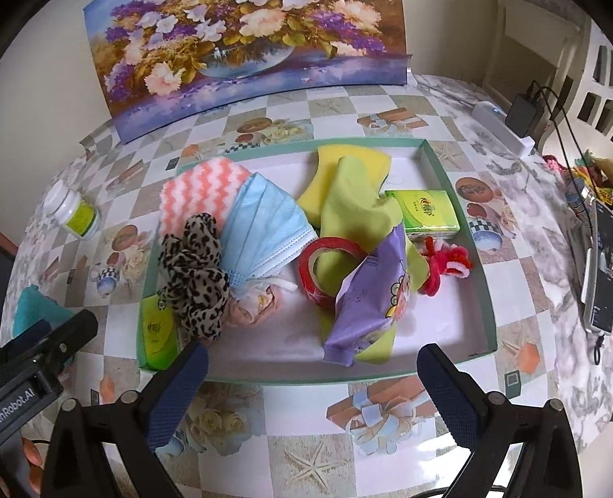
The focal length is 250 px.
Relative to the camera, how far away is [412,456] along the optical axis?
13.0 cm

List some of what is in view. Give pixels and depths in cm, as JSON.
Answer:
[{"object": "tray", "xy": [478, 271], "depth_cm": 17.2}, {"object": "scrunchie", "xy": [194, 268], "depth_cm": 14.8}]

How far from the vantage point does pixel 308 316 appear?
195 millimetres

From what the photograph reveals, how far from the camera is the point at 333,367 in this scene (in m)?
0.174

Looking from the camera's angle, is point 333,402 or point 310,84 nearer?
point 333,402

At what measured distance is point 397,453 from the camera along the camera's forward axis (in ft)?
0.439

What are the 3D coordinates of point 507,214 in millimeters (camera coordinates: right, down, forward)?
(228, -45, 218)

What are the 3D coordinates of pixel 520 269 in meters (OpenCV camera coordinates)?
(0.220, 0.015, 0.188)

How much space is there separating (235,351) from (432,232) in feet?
0.641

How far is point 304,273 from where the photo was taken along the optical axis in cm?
18.8

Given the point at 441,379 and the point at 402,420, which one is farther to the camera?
the point at 402,420

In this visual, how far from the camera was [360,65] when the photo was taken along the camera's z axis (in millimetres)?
347

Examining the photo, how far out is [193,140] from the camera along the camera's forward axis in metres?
0.346

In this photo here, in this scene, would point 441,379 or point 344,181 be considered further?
point 344,181

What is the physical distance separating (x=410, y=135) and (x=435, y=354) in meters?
0.298

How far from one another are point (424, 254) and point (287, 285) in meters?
0.114

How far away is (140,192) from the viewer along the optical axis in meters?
0.310

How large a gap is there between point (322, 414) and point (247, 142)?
0.328 meters
